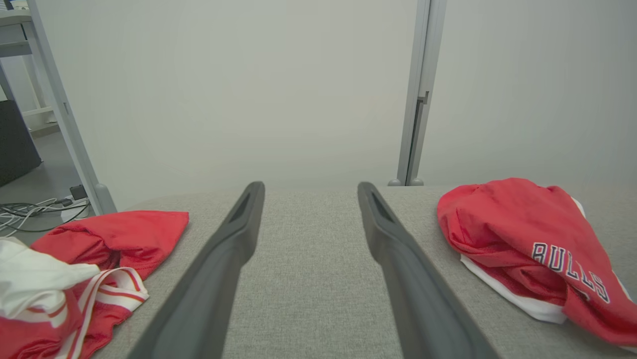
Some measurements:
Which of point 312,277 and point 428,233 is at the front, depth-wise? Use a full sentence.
Between point 428,233 and point 312,277, the nearer to the camera turns out to be point 312,277.
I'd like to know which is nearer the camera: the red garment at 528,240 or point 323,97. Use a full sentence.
Between the red garment at 528,240 and point 323,97, the lens is nearest to the red garment at 528,240.
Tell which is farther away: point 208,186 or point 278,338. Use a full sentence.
Of point 208,186 and point 278,338, the camera is farther from point 208,186.
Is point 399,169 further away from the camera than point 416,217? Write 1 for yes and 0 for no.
1
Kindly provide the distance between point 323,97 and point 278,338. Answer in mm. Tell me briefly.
The distance from point 323,97 to point 278,338 is 583 millimetres.
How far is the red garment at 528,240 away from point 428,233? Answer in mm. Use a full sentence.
Measured in 3D, the distance from the red garment at 528,240 to point 428,233 is 115 millimetres.
